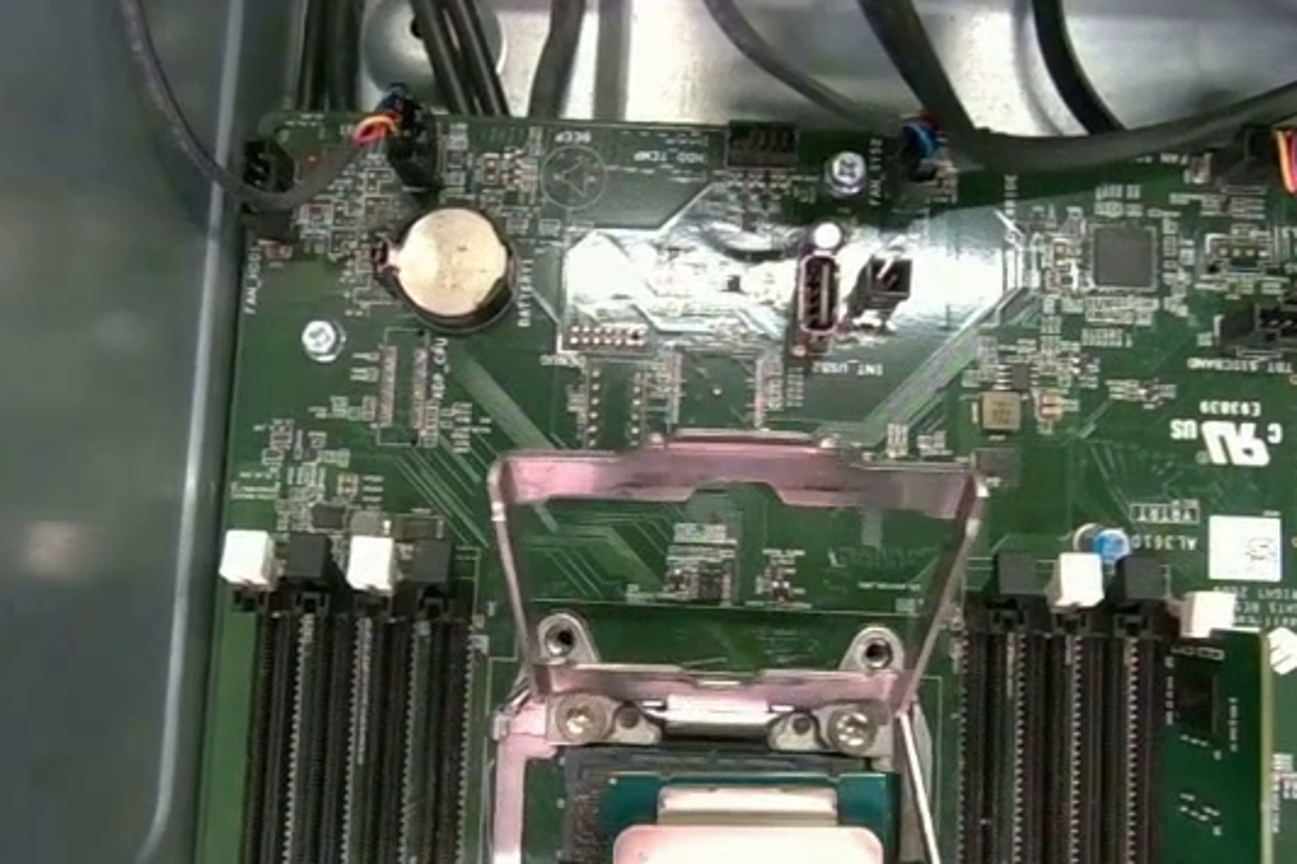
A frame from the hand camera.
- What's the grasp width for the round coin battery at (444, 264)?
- 22 mm
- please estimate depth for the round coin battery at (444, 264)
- 171 mm
